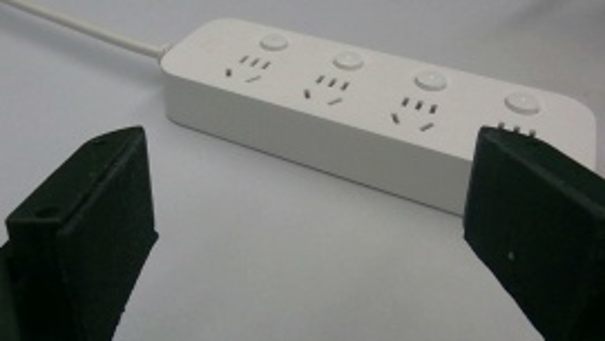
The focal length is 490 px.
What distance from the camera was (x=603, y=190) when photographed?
0.273 ft

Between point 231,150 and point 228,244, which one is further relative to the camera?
point 231,150

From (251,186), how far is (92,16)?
0.721ft

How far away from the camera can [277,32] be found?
10.92 inches

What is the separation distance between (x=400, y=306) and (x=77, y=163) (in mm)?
132

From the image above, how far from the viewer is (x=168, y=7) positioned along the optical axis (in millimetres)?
367

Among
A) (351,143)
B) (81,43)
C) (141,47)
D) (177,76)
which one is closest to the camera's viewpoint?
(351,143)

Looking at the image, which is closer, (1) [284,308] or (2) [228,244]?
(1) [284,308]

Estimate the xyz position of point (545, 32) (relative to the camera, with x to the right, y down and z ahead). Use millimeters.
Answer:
(172, -98, 354)

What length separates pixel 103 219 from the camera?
81mm

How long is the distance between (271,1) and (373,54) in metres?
0.153

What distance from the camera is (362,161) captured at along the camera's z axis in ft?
0.731

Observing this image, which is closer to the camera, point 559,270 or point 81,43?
point 559,270

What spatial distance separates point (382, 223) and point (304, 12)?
21.3 cm

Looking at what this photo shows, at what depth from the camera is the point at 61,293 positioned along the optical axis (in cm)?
7.3

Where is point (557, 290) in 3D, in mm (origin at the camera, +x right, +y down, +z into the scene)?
(44, 21, 85)

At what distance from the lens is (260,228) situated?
208mm

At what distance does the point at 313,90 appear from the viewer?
0.235m

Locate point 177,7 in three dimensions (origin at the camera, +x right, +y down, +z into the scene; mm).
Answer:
(-96, -125, 368)

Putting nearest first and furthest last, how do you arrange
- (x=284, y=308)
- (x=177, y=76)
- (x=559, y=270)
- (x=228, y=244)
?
1. (x=559, y=270)
2. (x=284, y=308)
3. (x=228, y=244)
4. (x=177, y=76)

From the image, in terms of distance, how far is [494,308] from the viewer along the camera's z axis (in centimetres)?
18.3

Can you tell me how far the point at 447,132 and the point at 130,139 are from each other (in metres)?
0.151

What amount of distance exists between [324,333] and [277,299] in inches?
0.85
